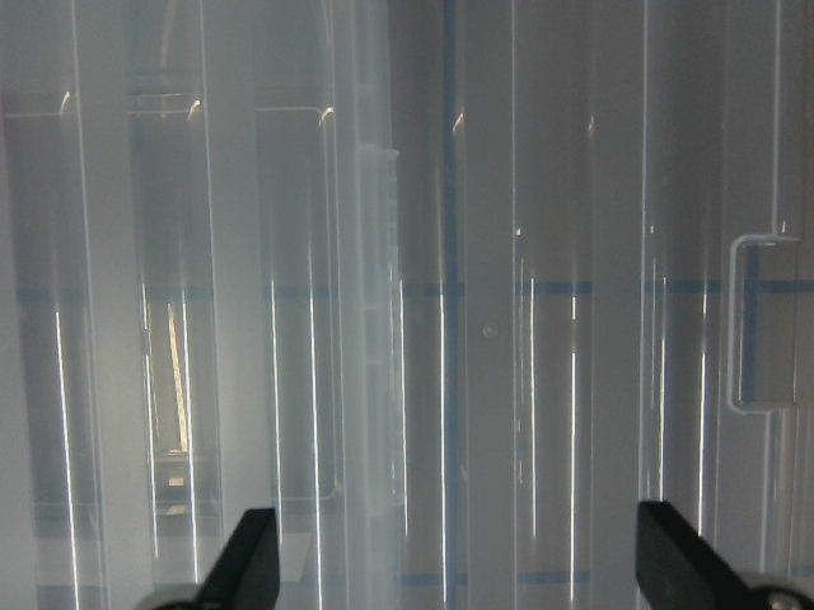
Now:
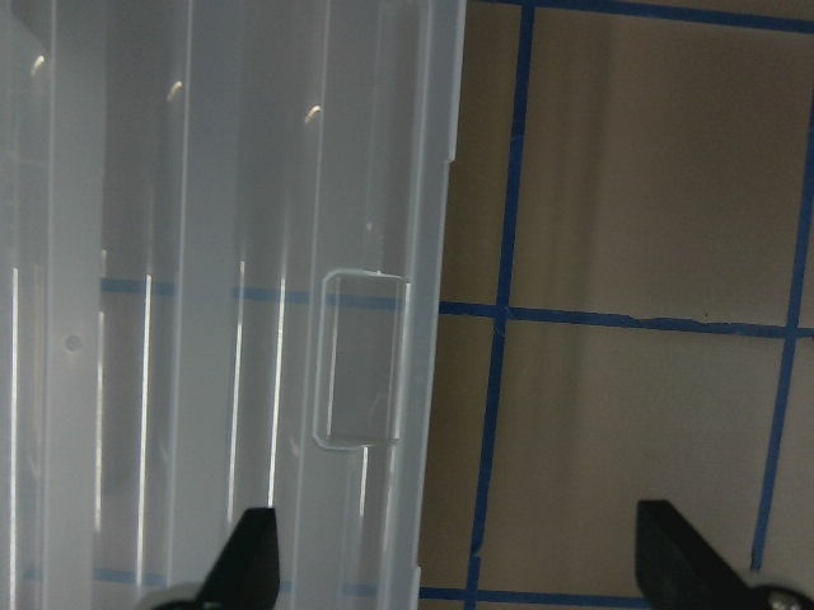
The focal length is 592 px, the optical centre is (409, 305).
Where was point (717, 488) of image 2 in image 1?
out of view
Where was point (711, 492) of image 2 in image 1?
out of view
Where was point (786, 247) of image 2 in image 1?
out of view
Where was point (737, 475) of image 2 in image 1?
out of view
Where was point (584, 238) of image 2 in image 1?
out of view
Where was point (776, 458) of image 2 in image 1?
out of view
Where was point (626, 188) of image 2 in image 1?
out of view
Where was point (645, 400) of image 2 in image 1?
out of view
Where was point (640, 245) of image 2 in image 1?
out of view
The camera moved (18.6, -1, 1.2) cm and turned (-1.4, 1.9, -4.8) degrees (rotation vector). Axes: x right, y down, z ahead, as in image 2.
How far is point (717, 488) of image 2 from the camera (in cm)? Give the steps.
In image 1: out of view, so can't triangulate
Depth by eye ≈ 49.1 cm
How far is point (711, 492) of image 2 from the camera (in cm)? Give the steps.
In image 1: out of view, so can't triangulate
Depth by eye ≈ 49.1 cm
